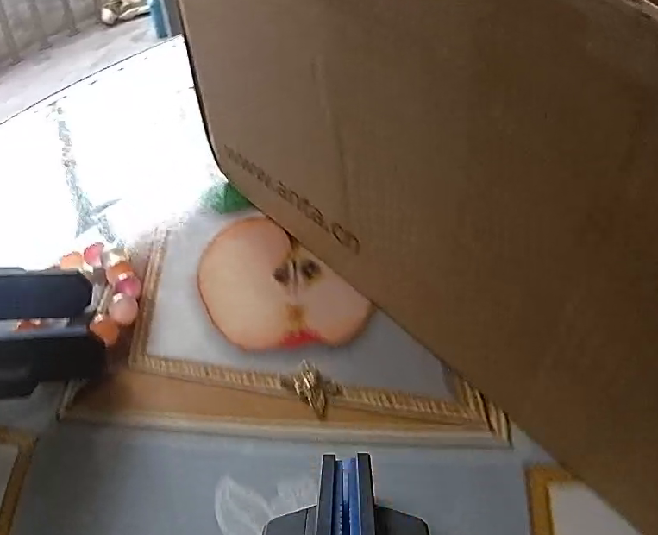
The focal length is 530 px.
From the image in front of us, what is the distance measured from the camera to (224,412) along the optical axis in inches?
6.02

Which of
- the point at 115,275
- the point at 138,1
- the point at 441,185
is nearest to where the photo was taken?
the point at 441,185

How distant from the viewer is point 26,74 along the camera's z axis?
176.2 centimetres

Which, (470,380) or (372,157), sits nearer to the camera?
(372,157)

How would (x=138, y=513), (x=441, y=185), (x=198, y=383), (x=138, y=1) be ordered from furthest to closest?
1. (x=138, y=1)
2. (x=198, y=383)
3. (x=138, y=513)
4. (x=441, y=185)

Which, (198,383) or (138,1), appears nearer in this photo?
(198,383)

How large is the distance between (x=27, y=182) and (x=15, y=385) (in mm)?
156

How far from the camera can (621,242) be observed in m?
0.074

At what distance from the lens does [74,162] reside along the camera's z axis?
26.8cm

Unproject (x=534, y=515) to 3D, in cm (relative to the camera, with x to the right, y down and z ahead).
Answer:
(5.4, 6.4, 12.2)

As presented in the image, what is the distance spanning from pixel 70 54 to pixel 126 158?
1.951 metres

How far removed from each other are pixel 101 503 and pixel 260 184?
12.0 cm

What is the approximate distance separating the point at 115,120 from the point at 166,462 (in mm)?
228

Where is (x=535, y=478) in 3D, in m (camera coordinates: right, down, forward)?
(0.056, 0.056, 0.129)

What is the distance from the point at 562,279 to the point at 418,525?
55 mm

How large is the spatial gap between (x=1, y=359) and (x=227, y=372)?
2.98 inches

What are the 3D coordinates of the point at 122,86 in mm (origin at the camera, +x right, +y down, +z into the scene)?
(-139, -127, 332)

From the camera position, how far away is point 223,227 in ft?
0.699

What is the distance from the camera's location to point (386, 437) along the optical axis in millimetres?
143

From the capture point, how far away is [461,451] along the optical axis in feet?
0.452

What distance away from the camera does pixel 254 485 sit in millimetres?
136

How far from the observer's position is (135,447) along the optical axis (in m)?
0.146
